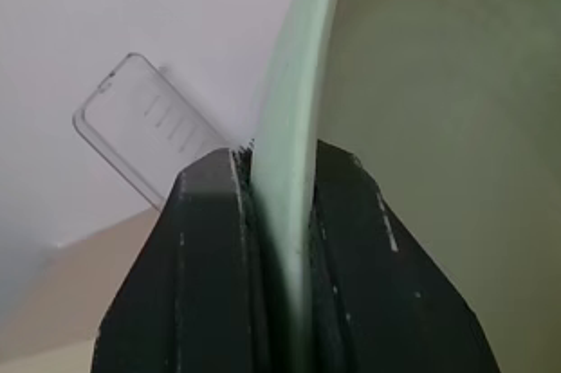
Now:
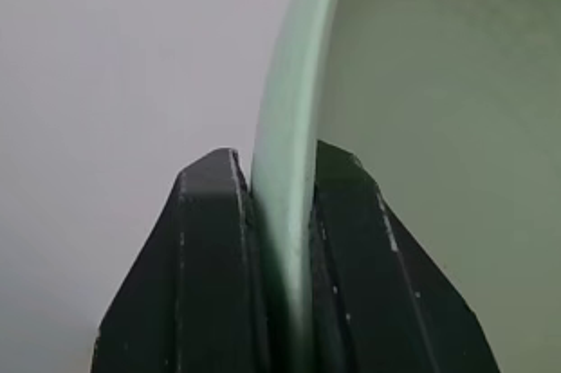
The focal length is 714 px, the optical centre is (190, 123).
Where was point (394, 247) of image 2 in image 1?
on the gripper
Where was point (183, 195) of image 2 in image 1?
on the gripper
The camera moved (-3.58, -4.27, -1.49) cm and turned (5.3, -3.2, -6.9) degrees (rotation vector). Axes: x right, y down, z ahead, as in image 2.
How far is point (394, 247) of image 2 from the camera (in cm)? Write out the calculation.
Match in image 1: it moves with the camera, so can't triangulate
Estimated depth ≈ 6.8 cm
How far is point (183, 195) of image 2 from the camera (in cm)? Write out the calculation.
Match in image 1: it moves with the camera, so can't triangulate
Estimated depth ≈ 7.5 cm
